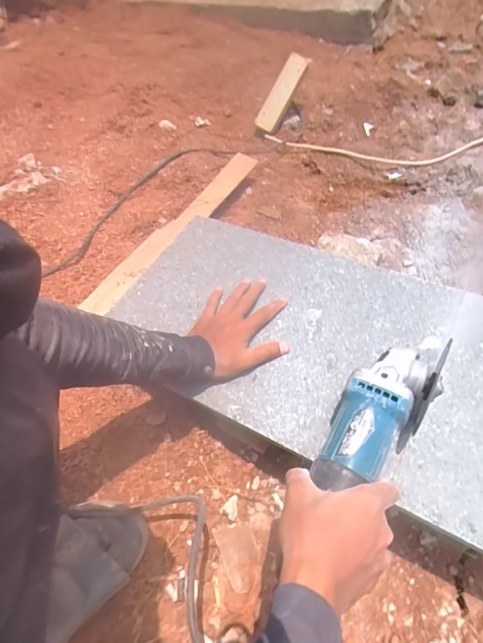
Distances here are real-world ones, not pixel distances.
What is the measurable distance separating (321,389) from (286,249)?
0.785 ft

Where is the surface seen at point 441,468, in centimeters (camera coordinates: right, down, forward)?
(20.5, 15.1, 40.9)

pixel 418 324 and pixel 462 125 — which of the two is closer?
pixel 418 324

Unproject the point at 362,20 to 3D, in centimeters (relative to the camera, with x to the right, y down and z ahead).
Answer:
(34.1, -84.5, 111.9)

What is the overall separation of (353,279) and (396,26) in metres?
1.192

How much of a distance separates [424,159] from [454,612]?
91.7 cm

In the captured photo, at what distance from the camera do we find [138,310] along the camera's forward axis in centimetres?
59.5

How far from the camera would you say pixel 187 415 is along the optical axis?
555mm

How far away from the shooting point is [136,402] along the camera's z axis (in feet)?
1.870

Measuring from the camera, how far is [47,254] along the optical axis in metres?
0.746

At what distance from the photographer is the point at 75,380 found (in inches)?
14.54

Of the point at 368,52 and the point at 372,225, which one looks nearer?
the point at 372,225

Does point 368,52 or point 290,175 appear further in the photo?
point 368,52

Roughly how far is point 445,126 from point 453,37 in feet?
1.411

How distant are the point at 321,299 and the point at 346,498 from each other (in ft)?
0.970

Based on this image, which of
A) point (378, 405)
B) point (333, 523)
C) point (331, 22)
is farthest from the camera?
point (331, 22)

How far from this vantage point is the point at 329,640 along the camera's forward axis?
9.52 inches

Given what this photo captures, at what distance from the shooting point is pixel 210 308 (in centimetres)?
56.1

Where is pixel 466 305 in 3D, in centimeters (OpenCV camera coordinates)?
(29.1, -2.0, 51.5)

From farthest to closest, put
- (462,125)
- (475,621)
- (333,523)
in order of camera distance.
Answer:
1. (462,125)
2. (475,621)
3. (333,523)

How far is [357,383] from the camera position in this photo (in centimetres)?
39.0

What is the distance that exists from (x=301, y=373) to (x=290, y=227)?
0.369 m

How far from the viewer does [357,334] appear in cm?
51.6
